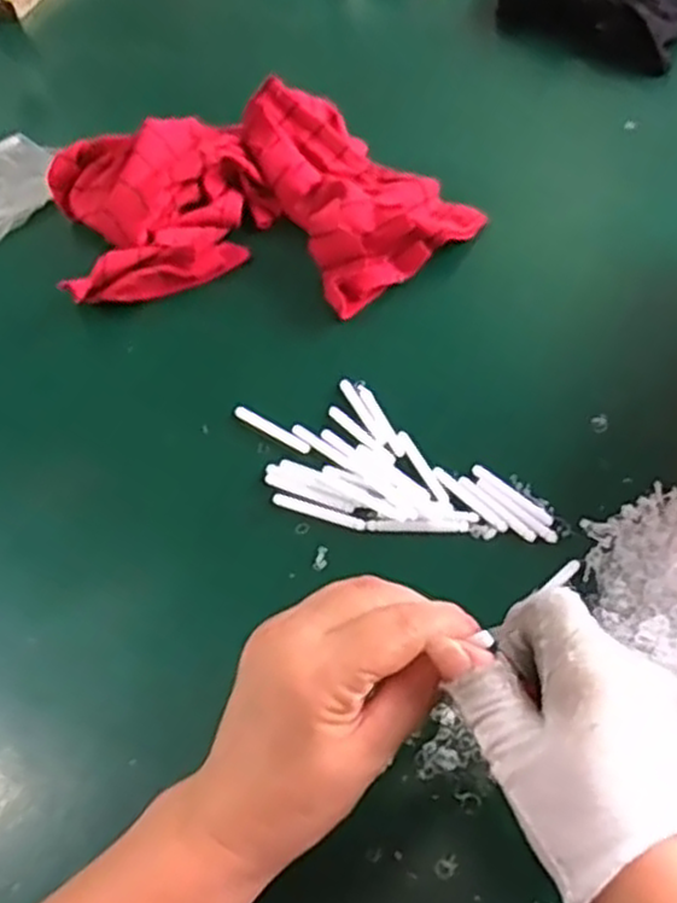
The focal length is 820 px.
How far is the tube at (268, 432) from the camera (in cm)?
52.4
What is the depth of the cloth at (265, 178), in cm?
61.9
